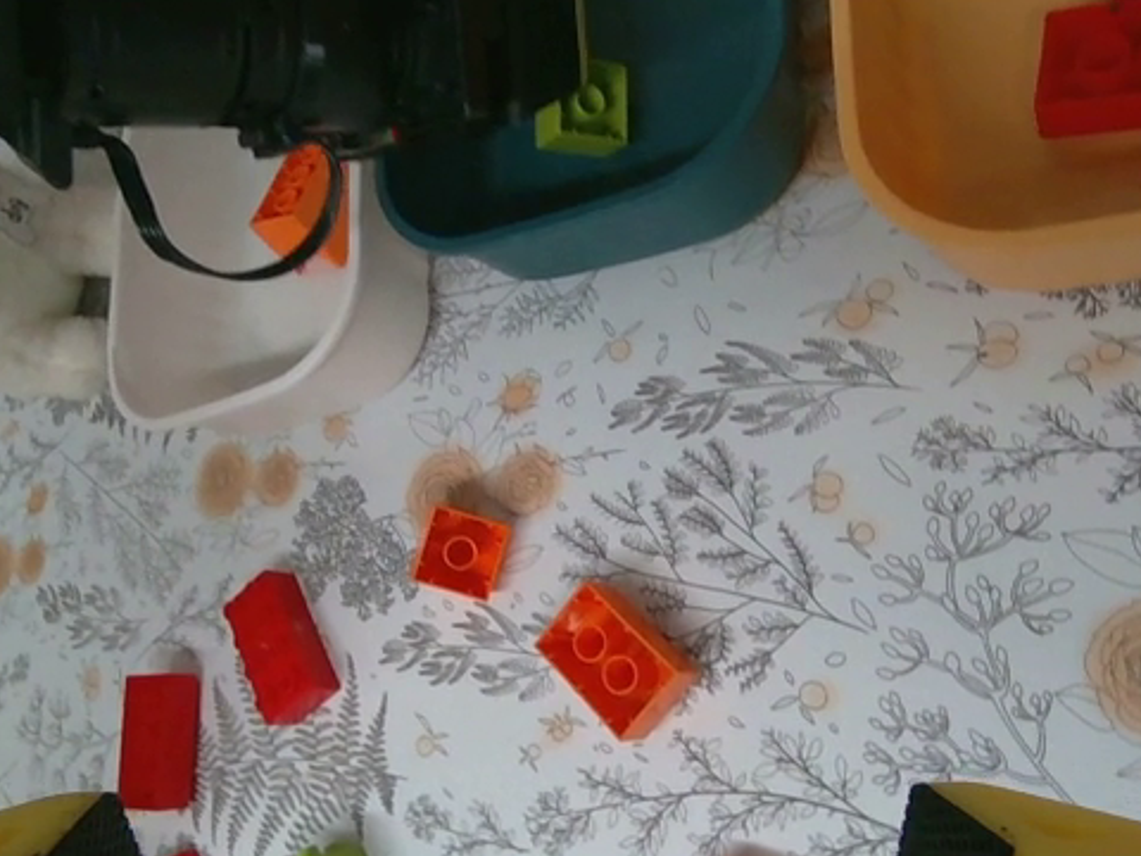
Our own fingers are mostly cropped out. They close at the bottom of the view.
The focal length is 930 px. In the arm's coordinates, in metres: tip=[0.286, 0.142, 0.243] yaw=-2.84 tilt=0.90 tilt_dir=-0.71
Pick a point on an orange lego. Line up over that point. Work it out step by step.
Orange lego: at (300, 196)
Going straight down, the gripper lands at: (939, 769)
Gap right in the image ≈ -0.239 m
Gap up in the image ≈ 0.262 m
Image right, in the arm's axes = (cos(yaw), sin(yaw)) = (cos(-2.84), sin(-2.84)) = (-0.955, -0.297)
Image up, in the arm's axes = (-sin(yaw), cos(yaw)) = (0.297, -0.955)
Move = gap right × image right + gap up × image up = -0.239 × (-0.955, -0.297) + 0.262 × (0.297, -0.955) = (0.306, -0.179) m
Target = tip + move = (0.286, 0.142) + (0.306, -0.179) = (0.592, -0.037) m
Distance to move = √(0.306² + (-0.179)²) = 0.355 m
Lined up before the move (within 0.02 m)? 0.355 ≥ 0.02, so no
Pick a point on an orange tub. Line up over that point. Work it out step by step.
Orange tub: at (954, 146)
Going straight down, the gripper lands at: (939, 769)
Gap right in the image ≈ 0.033 m
Gap up in the image ≈ 0.198 m
Image right, in the arm's axes = (cos(yaw), sin(yaw)) = (cos(-2.84), sin(-2.84)) = (-0.955, -0.297)
Image up, in the arm's axes = (-sin(yaw), cos(yaw)) = (0.297, -0.955)
Move = gap right × image right + gap up × image up = 0.033 × (-0.955, -0.297) + 0.198 × (0.297, -0.955) = (0.027, -0.199) m
Target = tip + move = (0.286, 0.142) + (0.027, -0.199) = (0.313, -0.057) m
Distance to move = √(0.027² + (-0.199)²) = 0.201 m
Lined up before the move (within 0.02 m)? 0.201 ≥ 0.02, so no
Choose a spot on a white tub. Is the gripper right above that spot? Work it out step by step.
White tub: at (243, 336)
Going straight down, the gripper lands at: (939, 769)
Gap right in the image ≈ -0.312 m
Gap up in the image ≈ 0.221 m
Image right, in the arm's axes = (cos(yaw), sin(yaw)) = (cos(-2.84), sin(-2.84)) = (-0.955, -0.297)
Image up, in the arm's axes = (-sin(yaw), cos(yaw)) = (0.297, -0.955)
Move = gap right × image right + gap up × image up = -0.312 × (-0.955, -0.297) + 0.221 × (0.297, -0.955) = (0.364, -0.118) m
Target = tip + move = (0.286, 0.142) + (0.364, -0.118) = (0.650, 0.024) m
Distance to move = √(0.364² + (-0.118)²) = 0.383 m
Lined up (within 0.02 m)? 0.383 ≥ 0.02, so no
